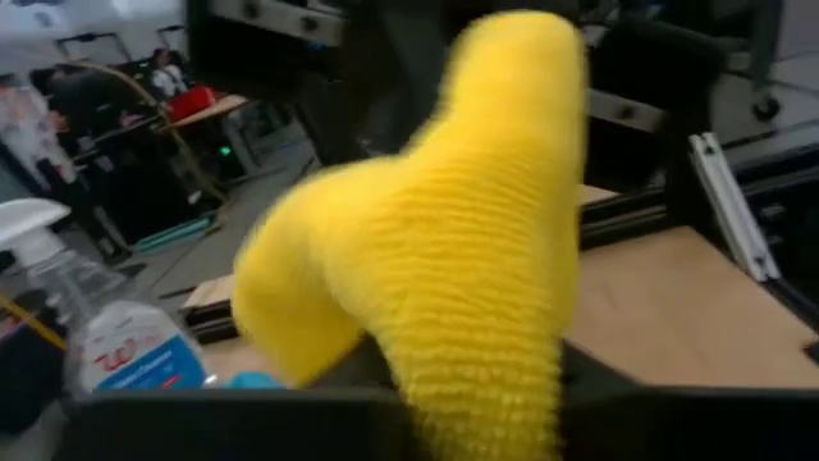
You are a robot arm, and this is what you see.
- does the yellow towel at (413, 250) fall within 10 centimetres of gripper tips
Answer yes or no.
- yes
